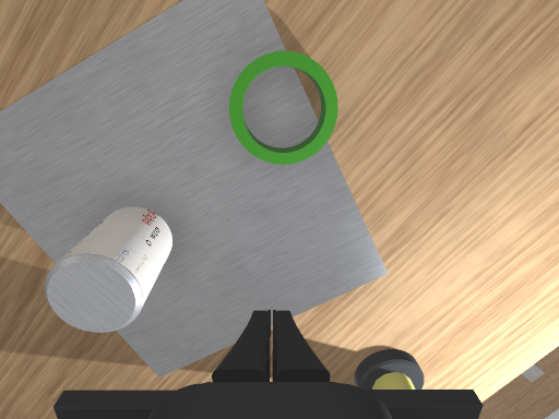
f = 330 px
Please say if the roll of tape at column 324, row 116 is on the left or right of the tool.
From what I can see, right.
What side-to-side motion aligns the claw with the can?
12.3 cm left, more or less.
Find the gripper-frame vertical offset from the pointing axis to the roll of tape.
Move 6.2 cm up.
fingertips to the can, forward component along the approach axis only?
It's 10.4 cm.
If we only count the gripper's forward direction, how far is the surface at column 323, row 179 from the fingertips?
Around 22.2 cm to go.
What's the image-vertical offset of the surface at column 70, row 140 from the gripper's line in the wrist camera?
Nudge it 3.8 cm up.
